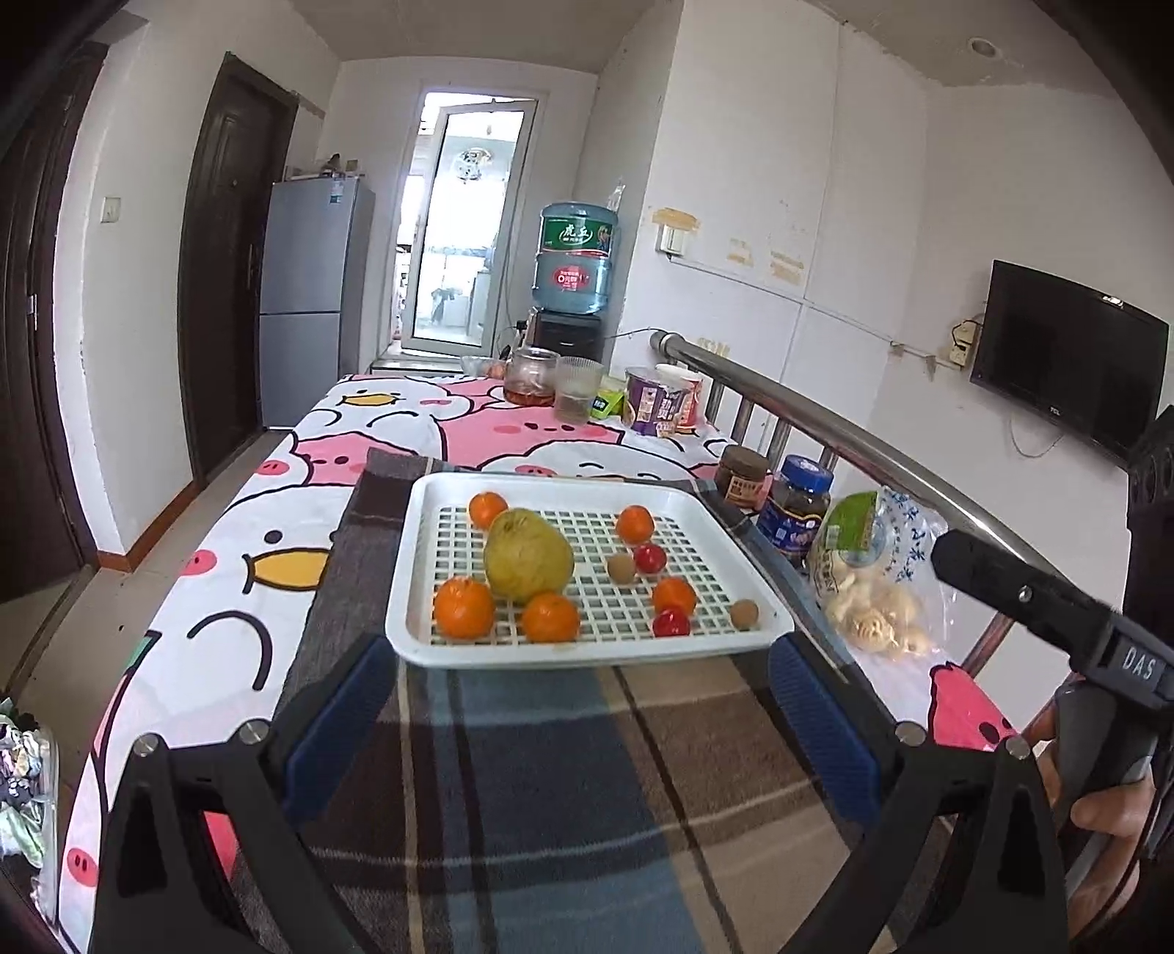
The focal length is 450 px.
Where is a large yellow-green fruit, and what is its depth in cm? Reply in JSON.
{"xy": [527, 555], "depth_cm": 31.7}
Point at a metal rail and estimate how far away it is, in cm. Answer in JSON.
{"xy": [841, 439], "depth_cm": 63.8}
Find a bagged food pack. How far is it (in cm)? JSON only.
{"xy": [874, 581], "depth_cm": 38.4}
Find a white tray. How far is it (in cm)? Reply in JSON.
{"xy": [442, 544], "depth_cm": 40.0}
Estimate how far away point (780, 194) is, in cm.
115.7
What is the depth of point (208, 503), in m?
1.499
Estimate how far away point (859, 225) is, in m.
1.226
